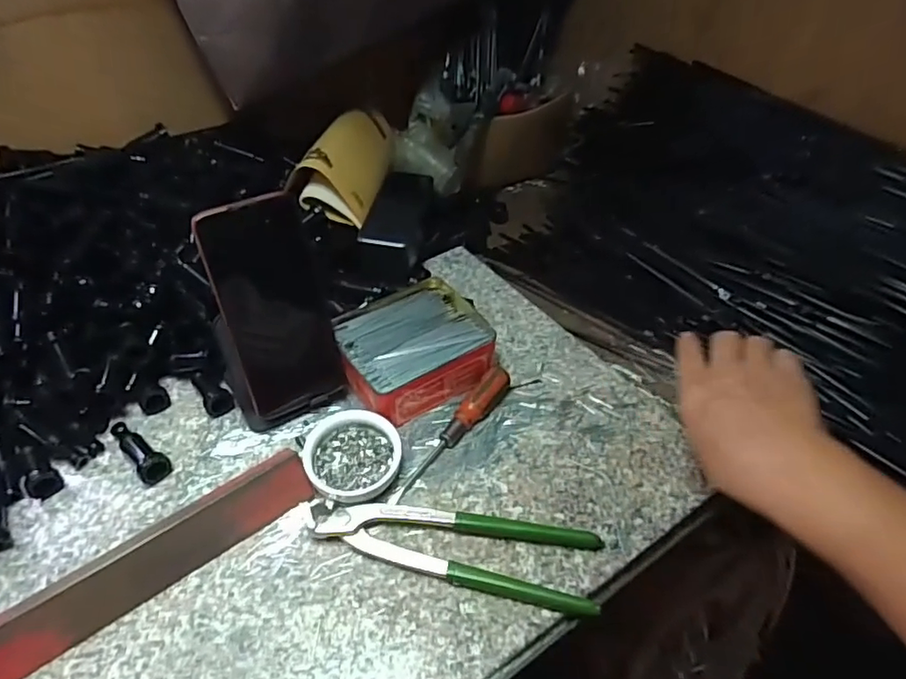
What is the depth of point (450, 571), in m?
0.381
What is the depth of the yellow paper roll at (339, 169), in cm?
63.6
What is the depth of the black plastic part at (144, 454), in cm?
44.9
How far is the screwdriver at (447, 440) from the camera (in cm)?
44.5
